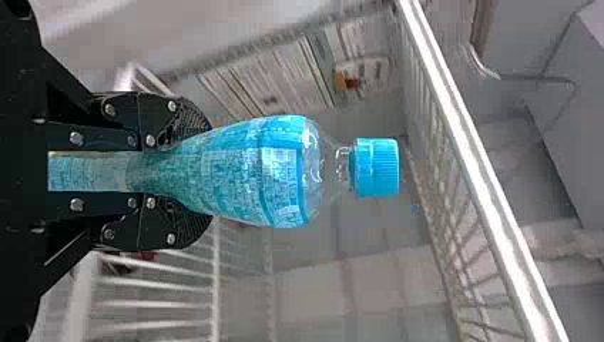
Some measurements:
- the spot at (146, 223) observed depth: 0.135 meters
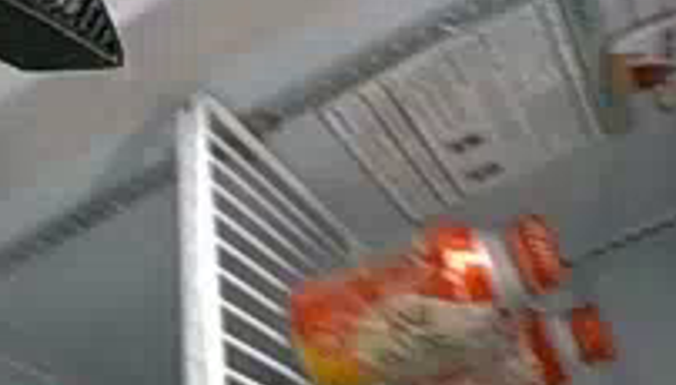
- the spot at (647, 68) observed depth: 0.428 meters
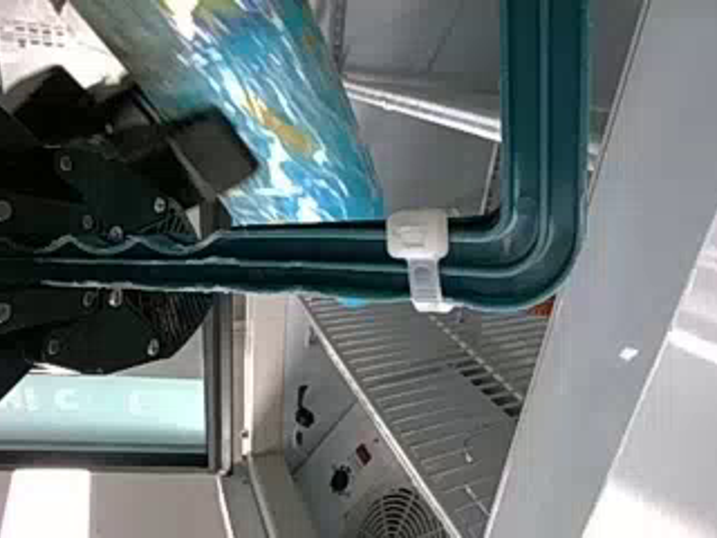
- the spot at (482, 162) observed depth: 0.604 meters
